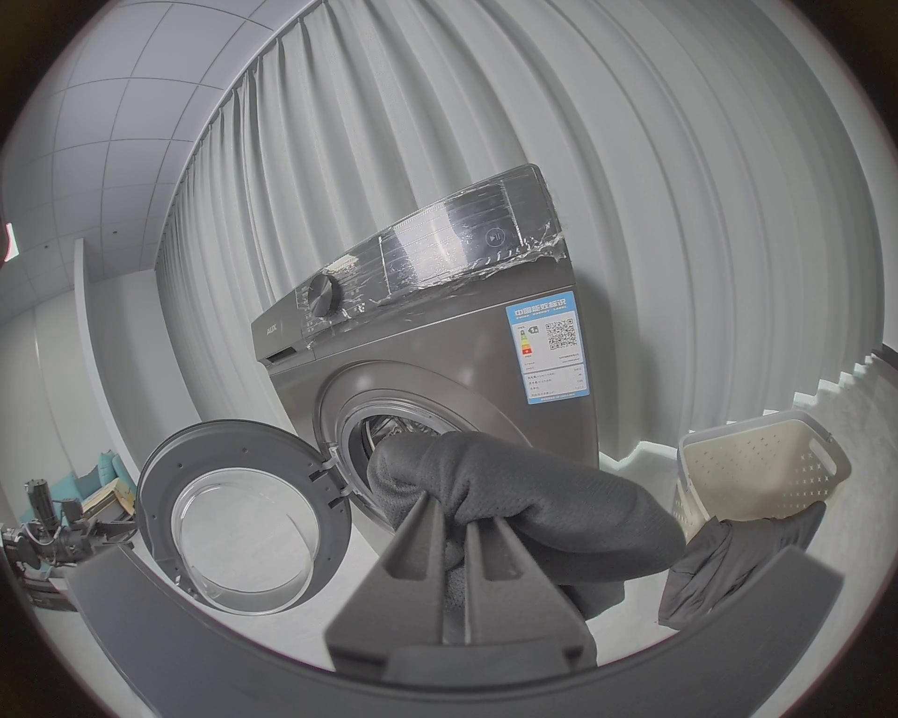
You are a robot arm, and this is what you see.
The photo places the blue sticker at a depth of 22.9 centimeters.
To grasp the blue sticker, the gripper must open about 6.7 centimeters.
